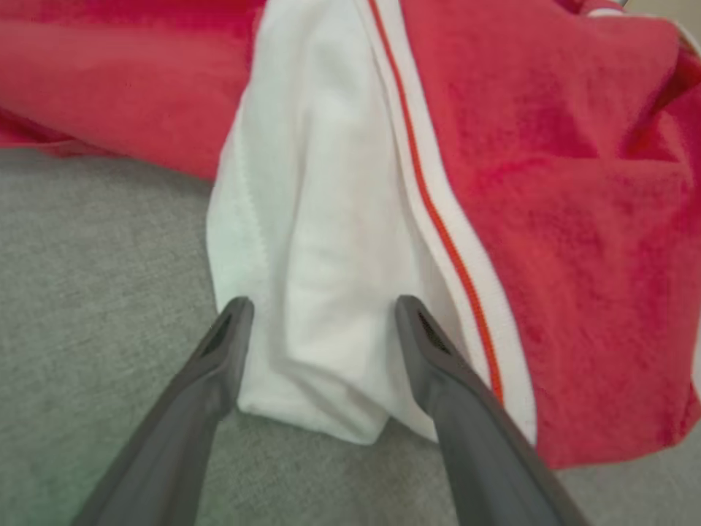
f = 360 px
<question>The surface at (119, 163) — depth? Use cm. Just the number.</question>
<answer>11.6</answer>
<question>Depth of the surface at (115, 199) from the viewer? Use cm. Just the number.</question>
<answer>10.8</answer>
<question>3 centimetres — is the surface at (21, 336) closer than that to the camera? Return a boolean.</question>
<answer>False</answer>
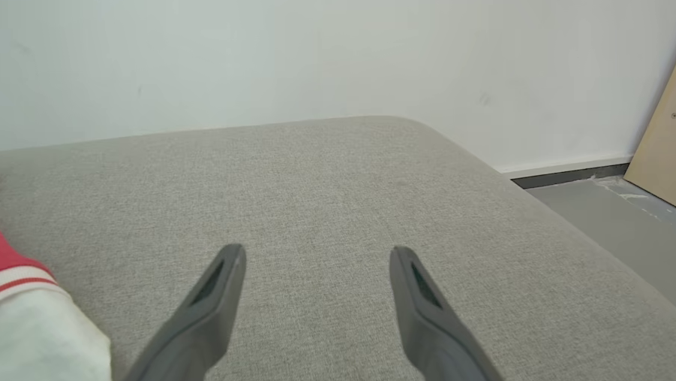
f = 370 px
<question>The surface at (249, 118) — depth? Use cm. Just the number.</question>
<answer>72.2</answer>
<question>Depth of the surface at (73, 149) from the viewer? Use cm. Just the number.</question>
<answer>38.4</answer>
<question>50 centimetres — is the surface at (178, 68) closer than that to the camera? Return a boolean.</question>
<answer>False</answer>
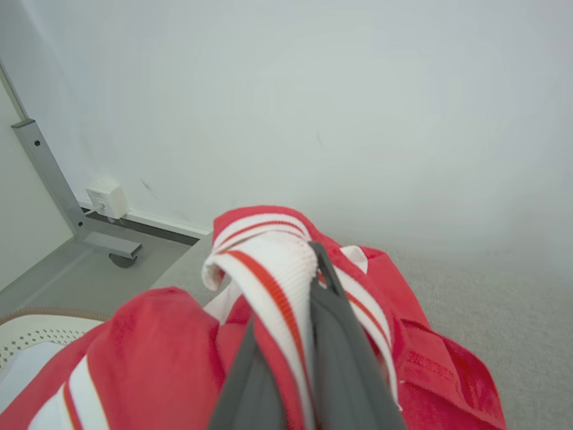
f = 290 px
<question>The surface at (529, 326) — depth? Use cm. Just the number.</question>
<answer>21.0</answer>
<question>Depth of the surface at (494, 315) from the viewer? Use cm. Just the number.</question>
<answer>21.9</answer>
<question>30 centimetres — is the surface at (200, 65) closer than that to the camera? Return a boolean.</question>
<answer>False</answer>
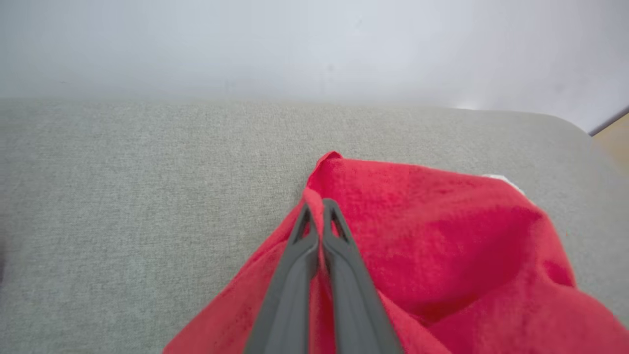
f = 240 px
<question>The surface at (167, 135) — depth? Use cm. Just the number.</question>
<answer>19.7</answer>
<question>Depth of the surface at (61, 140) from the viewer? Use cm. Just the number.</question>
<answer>17.2</answer>
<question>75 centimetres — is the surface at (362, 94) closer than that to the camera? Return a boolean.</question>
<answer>True</answer>
